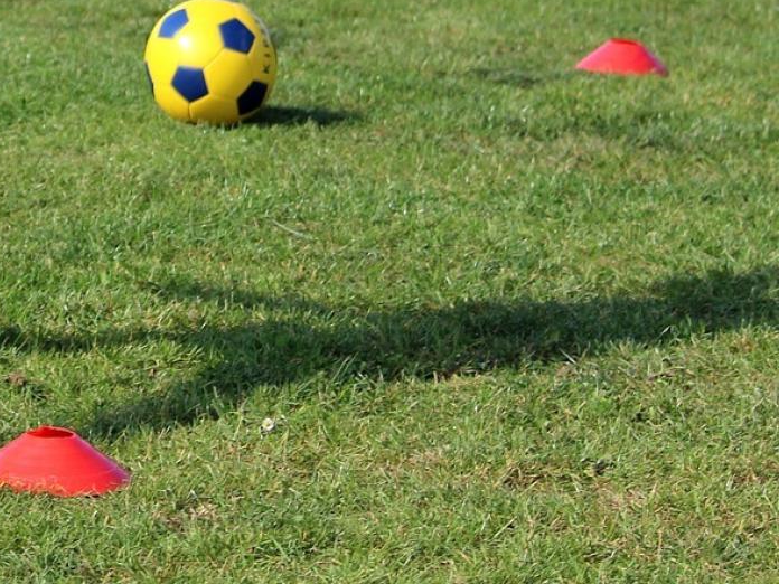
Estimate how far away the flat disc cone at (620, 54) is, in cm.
1130.5
